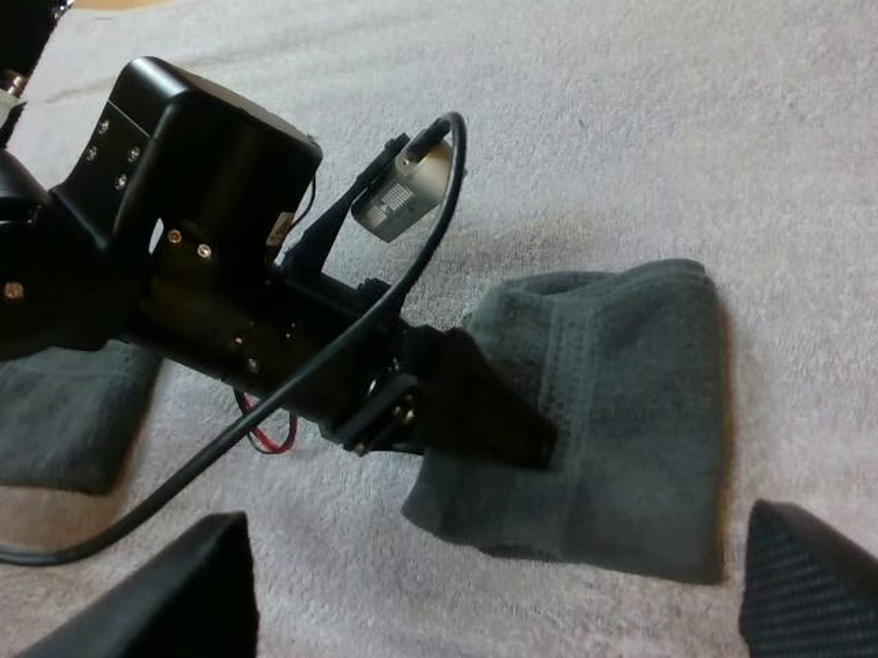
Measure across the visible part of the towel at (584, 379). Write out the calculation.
Real size: about 14.5 cm
Edge pixels: (560, 561), (599, 272)
Size in pixels = sqrt((599 - 560)^2 + (561 - 272)^2) = 292 px
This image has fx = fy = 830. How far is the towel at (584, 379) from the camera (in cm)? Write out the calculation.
Distance = focal length * real size / size in pixels = 830 * 14.5 / 292 = 41.2 cm
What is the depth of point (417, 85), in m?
0.536
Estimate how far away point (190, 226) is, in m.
0.283
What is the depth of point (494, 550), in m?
0.393
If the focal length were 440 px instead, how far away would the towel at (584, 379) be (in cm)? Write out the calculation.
Distance = focal length * real size / size in pixels = 440 * 14.5 / 292 = 21.8 cm
